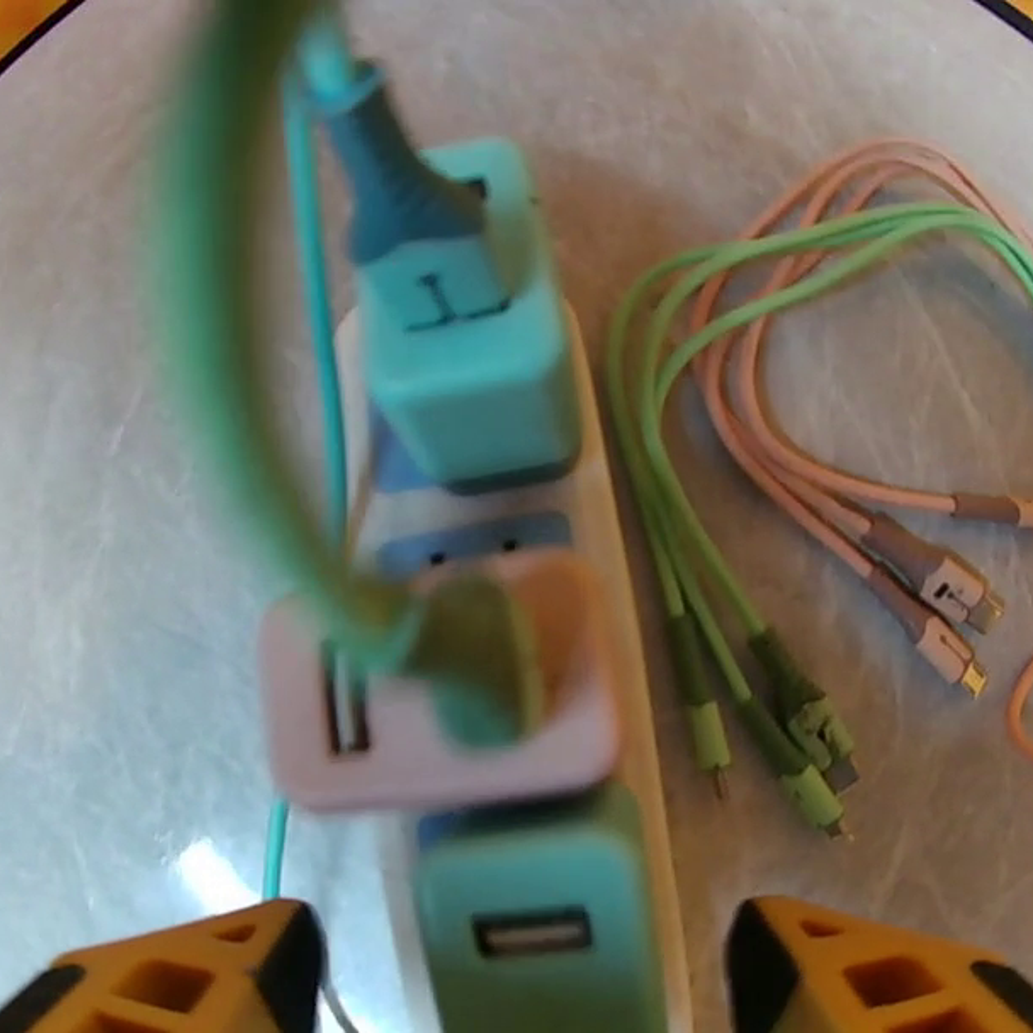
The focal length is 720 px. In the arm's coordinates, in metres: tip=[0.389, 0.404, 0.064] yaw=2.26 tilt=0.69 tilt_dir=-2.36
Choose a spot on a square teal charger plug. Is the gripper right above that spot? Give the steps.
Square teal charger plug: pixel (537, 903)
Going straight down, the gripper lands at: (539, 909)
Gap right in the picture ≈ 0.002 m
Gap up in the picture ≈ 0.007 m
Picture right, in the arm's axes = (cos(yaw), sin(yaw)) = (cos(2.26), sin(2.26)) = (-0.636, 0.772)
Picture up, in the arm's axes = (-sin(yaw), cos(yaw)) = (-0.772, -0.636)
Move = gap right × picture right + gap up × picture up = 0.002 × (-0.636, 0.772) + 0.007 × (-0.772, -0.636) = (-0.007, -0.003) m
Target = tip + move = (0.389, 0.404) + (-0.007, -0.003) = (0.382, 0.401) m
Distance to move = √((-0.007)² + (-0.003)²) = 0.008 m
Lined up (within 0.02 m)? 0.008 < 0.02, so yes
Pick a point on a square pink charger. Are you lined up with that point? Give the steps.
Square pink charger: pixel (435, 716)
Going straight down, the gripper lands at: (539, 909)
Gap right in the picture ≈ -0.008 m
Gap up in the picture ≈ 0.028 m
Picture right, in the arm's axes = (cos(yaw), sin(yaw)) = (cos(2.26), sin(2.26)) = (-0.636, 0.772)
Picture up, in the arm's axes = (-sin(yaw), cos(yaw)) = (-0.772, -0.636)
Move = gap right × picture right + gap up × picture up = -0.008 × (-0.636, 0.772) + 0.028 × (-0.772, -0.636) = (-0.017, -0.024) m
Target = tip + move = (0.389, 0.404) + (-0.017, -0.024) = (0.372, 0.380) m
Distance to move = √((-0.017)² + (-0.024)²) = 0.029 m
Lined up (within 0.02 m)? 0.029 ≥ 0.02, so no
